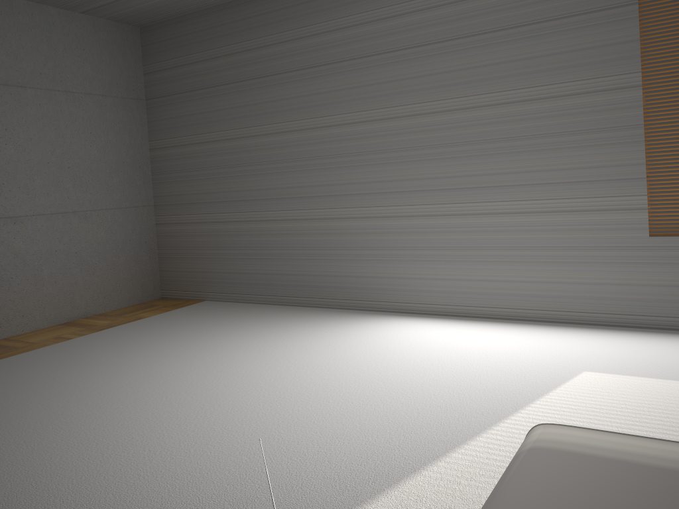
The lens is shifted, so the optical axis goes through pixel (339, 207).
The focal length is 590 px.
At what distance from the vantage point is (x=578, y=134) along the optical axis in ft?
14.3

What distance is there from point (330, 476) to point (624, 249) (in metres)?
2.92

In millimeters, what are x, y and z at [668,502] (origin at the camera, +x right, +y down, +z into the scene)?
(645, 580, 1151)

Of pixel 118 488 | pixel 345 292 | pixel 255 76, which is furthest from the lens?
pixel 255 76

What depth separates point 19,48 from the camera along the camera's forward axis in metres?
5.53

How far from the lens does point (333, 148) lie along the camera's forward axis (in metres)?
5.49

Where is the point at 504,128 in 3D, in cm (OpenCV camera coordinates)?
(131, -62, 465)

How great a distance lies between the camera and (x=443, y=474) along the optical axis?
235cm

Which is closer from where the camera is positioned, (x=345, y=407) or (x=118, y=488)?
(x=118, y=488)

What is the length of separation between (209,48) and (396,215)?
276cm

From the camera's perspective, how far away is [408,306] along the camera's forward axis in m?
5.20

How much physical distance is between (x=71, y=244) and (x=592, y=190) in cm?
486

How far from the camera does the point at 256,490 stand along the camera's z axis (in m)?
2.32

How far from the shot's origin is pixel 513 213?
4654 mm

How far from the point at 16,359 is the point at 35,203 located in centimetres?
167

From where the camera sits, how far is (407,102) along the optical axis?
507cm

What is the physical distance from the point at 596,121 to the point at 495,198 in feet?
3.08

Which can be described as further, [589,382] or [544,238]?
[544,238]

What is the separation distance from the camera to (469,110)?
188 inches

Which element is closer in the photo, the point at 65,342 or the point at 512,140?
the point at 512,140

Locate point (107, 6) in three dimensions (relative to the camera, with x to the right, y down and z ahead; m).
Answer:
(-2.36, -2.04, 5.95)

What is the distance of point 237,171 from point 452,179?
2363 mm

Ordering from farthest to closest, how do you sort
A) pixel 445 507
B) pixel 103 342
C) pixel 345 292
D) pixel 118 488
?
1. pixel 345 292
2. pixel 103 342
3. pixel 118 488
4. pixel 445 507
